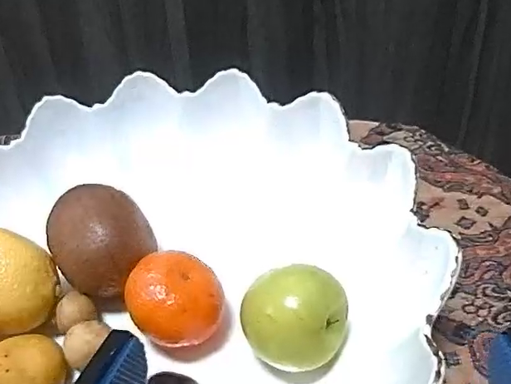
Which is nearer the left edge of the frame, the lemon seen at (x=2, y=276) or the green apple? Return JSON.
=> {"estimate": "the lemon"}
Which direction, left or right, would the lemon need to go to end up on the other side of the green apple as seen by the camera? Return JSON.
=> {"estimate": "right"}
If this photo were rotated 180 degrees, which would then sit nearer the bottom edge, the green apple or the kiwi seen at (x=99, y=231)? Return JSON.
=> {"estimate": "the kiwi"}
